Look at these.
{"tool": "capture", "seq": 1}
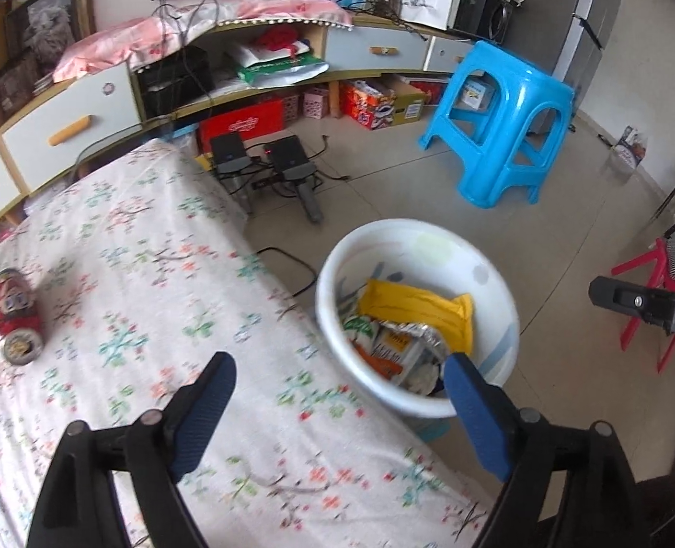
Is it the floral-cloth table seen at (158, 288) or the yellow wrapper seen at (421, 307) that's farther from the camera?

yellow wrapper

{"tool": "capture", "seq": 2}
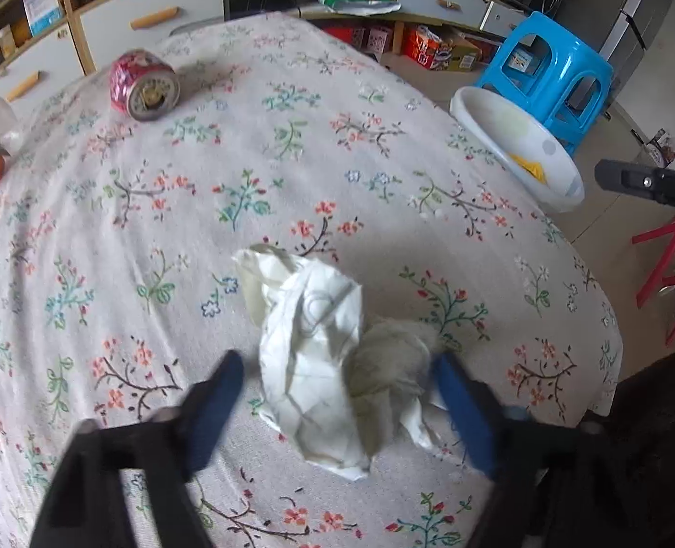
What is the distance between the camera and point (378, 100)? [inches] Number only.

8.5

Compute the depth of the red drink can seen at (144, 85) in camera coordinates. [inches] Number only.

6.0

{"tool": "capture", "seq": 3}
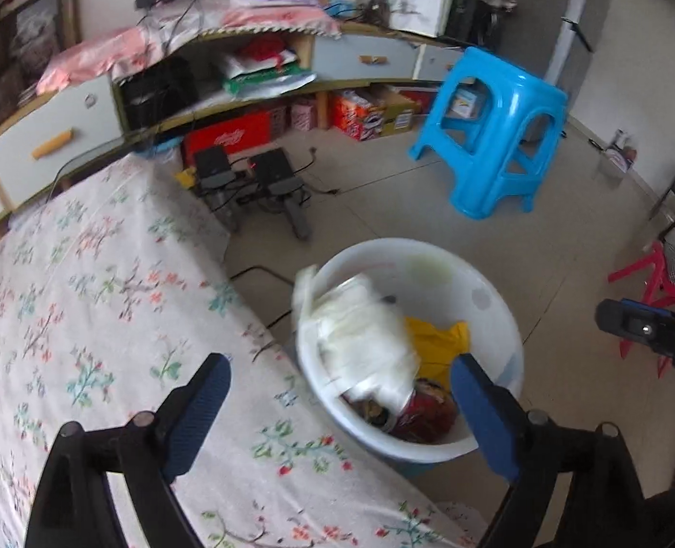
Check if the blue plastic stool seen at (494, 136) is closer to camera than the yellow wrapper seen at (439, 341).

no

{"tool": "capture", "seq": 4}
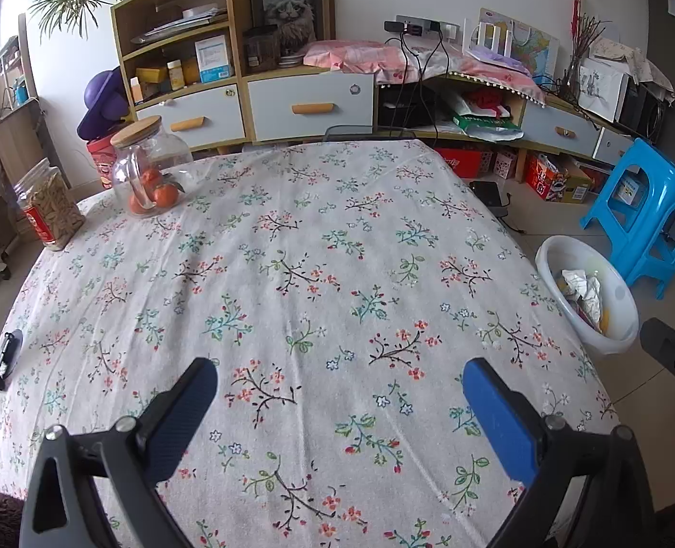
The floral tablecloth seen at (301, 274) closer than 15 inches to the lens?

yes

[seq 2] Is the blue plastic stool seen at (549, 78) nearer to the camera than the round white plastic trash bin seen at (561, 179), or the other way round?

round white plastic trash bin

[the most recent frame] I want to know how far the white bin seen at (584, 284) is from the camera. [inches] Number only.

10.9

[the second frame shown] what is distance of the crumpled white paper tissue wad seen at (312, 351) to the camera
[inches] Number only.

3.2

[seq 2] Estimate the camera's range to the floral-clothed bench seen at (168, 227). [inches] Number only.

5.7

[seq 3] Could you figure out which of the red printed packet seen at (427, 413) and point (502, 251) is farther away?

point (502, 251)

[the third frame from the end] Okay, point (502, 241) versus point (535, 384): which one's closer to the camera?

point (535, 384)

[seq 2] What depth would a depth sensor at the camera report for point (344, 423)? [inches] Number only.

3.1

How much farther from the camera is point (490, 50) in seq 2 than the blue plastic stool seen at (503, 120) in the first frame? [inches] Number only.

14.1

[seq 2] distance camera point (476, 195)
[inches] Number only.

7.1

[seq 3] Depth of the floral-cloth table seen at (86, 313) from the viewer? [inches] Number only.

6.6

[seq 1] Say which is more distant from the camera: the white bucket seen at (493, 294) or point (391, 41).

point (391, 41)

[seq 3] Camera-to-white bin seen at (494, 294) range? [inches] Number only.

9.6

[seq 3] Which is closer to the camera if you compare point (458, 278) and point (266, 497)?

point (266, 497)

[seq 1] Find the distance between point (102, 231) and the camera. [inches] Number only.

8.9

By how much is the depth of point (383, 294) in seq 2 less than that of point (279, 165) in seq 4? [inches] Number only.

11.5

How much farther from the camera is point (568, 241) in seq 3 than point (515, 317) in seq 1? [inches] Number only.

23.1

